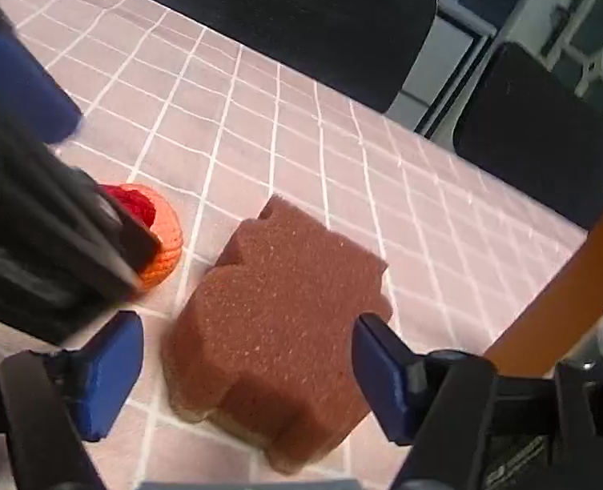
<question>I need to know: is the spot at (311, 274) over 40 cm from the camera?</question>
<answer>No.</answer>
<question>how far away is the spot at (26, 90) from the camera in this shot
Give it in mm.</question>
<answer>154 mm.</answer>
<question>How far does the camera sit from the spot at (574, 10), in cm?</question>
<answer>170.7 cm.</answer>
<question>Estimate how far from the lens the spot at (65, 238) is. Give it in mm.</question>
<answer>91 mm.</answer>
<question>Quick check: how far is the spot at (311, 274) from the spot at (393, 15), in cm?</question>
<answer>45.2 cm.</answer>
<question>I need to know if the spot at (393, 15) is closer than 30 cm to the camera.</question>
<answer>No.</answer>
